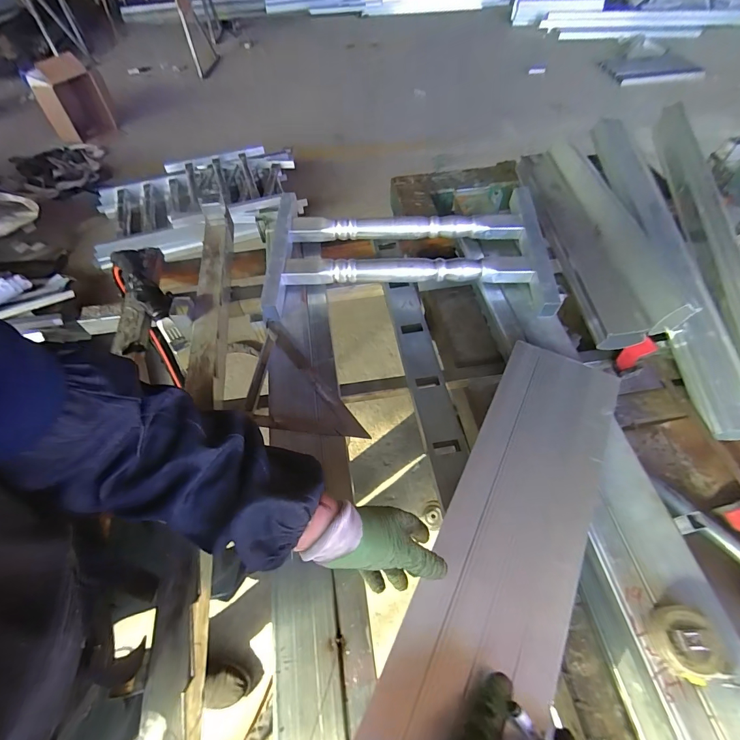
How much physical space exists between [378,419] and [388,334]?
1.328 ft

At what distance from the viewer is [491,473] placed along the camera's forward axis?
20.15 inches

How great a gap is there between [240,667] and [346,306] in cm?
131.2

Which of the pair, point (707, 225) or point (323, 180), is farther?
point (323, 180)

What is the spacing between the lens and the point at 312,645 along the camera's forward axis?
0.442 m

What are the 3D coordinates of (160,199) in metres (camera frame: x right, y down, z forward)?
(-1.141, -0.928, 2.044)

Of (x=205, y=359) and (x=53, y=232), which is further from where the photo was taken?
(x=53, y=232)

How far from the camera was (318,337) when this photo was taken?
0.681m

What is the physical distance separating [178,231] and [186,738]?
1923mm

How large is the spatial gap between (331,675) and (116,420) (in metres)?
0.369

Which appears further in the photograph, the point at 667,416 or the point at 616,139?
the point at 616,139

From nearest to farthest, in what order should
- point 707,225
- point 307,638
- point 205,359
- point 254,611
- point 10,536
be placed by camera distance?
point 10,536 < point 307,638 < point 205,359 < point 707,225 < point 254,611

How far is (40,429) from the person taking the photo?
0.253 meters

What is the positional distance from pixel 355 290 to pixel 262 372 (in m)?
0.294

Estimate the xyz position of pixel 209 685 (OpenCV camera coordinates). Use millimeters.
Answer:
(-438, 859, 1023)

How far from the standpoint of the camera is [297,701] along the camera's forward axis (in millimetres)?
417

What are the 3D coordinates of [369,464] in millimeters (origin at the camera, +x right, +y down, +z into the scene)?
(-1, 350, 1395)

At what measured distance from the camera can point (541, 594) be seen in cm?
43.3

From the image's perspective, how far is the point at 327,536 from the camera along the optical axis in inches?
15.04

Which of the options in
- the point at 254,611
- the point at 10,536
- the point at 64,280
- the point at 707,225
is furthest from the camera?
the point at 64,280

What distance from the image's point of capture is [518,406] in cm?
54.7

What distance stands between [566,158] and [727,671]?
0.928m

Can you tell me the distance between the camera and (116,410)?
0.299 metres
